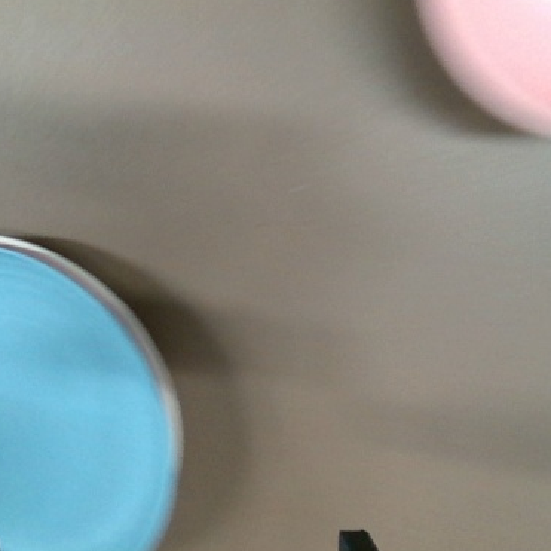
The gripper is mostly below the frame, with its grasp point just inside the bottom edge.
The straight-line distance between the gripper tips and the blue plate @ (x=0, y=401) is 192 millimeters.
